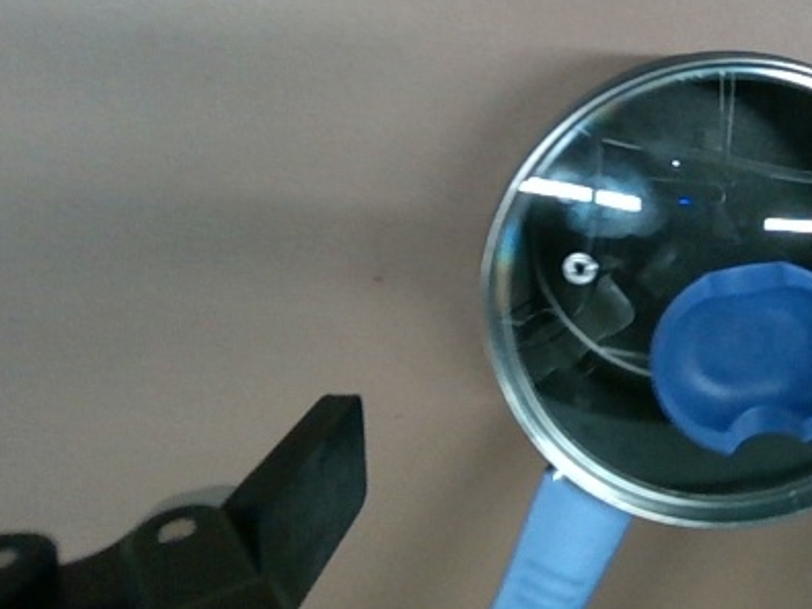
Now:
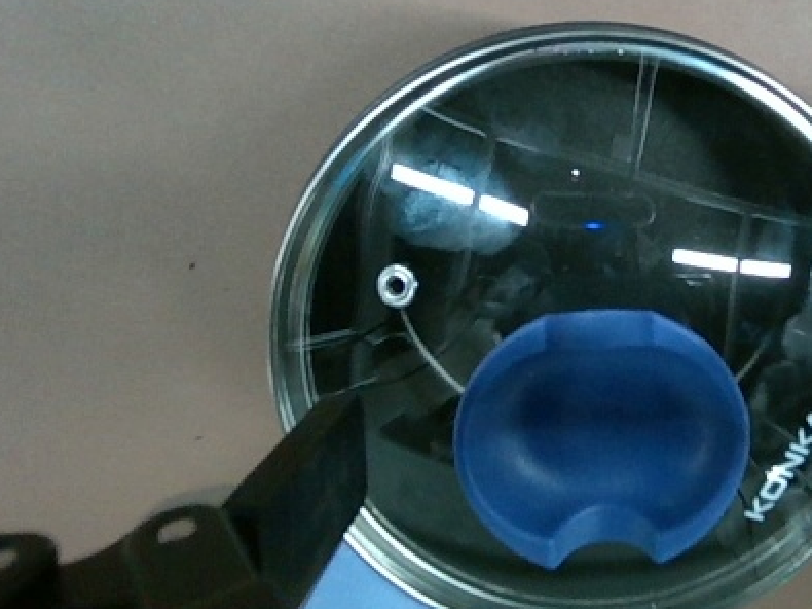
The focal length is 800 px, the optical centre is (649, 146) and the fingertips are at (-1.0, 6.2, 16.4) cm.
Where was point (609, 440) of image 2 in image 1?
[761, 358]
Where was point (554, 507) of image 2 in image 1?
[725, 410]
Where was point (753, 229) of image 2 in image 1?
out of view
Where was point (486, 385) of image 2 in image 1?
[670, 327]
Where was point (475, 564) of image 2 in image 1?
[652, 475]
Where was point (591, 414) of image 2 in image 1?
[745, 340]
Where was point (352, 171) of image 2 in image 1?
[531, 188]
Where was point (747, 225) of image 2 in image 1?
out of view
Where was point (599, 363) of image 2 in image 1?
[748, 302]
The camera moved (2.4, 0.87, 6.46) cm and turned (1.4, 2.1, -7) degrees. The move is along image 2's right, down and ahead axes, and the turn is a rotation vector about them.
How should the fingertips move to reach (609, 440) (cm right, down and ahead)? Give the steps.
Same point in image 1: (761, 358)
Lens distortion: small
Corrected for the turn = (761, 358) rotated by (-1.4, -2.1, 7) degrees = (704, 389)
Disparity in x = 704 - 609 = 95 px
Pixels from centre = 704 - 649 = 55 px
Depth = (focal length · move right - pixels from centre · move ahead) / disparity = (800 · 2.4 - 55 · 6.46) / 95 = (1920 - 355.3) / 95 = 1564.7 / 95 = 16.5 cm
Right of the camera = (x - centre x) · depth / focal length = (609 - 649) · 16.5 / 800 = -0.8 cm
Down from the camera = (y - centre y) · depth / focal length = (440 - 146) · 16.5 / 800 = 6.1 cm
Offset = (right, down, depth) - fingertips = (-0.8, 6.1, 16.5) - (-1.0, 6.2, 16.4) = (0.2, -0.1, 0.1) cm
Would closing now pinch that exact spot? yes
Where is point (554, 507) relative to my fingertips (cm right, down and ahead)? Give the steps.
Same point in image 1: (725, 410)
Lens distortion: small
Corrected for the turn = (725, 410) rotated by (-1.4, -2.1, 7) degrees = (662, 437)
Disparity in x = 662 - 554 = 108 px
Pixels from centre = 662 - 649 = 13 px
Depth = (focal length · move right - pixels from centre · move ahead) / disparity = (800 · 2.4 - 13 · 6.46) / 108 = (1920 - 83.98) / 108 = 1836.02 / 108 = 17.0 cm
Right of the camera = (x - centre x) · depth / focal length = (554 - 649) · 17.0 / 800 = -2.0 cm
Down from the camera = (y - centre y) · depth / focal length = (507 - 146) · 17.0 / 800 = 7.7 cm
Offset = (right, down, depth) - fingertips = (-2.0, 7.7, 17.0) - (-1.0, 6.2, 16.4) = (-1.0, 1.5, 0.6) cm
Would closing now pinch that exact spot? maybe
